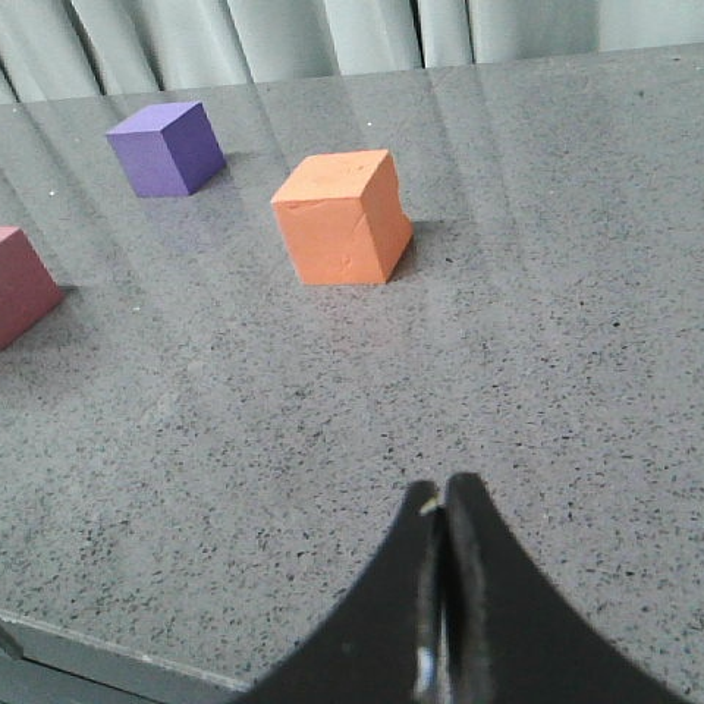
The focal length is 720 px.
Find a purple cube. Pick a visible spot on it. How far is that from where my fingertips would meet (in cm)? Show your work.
Where the fingertips would meet: pixel (455, 531), depth ≈ 11.7 cm
Purple cube: pixel (167, 147), depth ≈ 61.0 cm
Forward = object depth - fingertip depth = 61.0 - 11.7 = 49.3 cm
Right of the fingertips ≈ -24.0 cm
Down from the fingertips ≈ -19.2 cm
Distance = sqrt(forward^2 + right^2 + down^2) = sqrt(49.3^2 + (-24.0)^2 + (-19.2)^2) = 58.1 cm
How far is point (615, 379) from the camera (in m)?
0.330
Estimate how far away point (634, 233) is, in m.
0.423
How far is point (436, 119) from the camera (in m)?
0.647
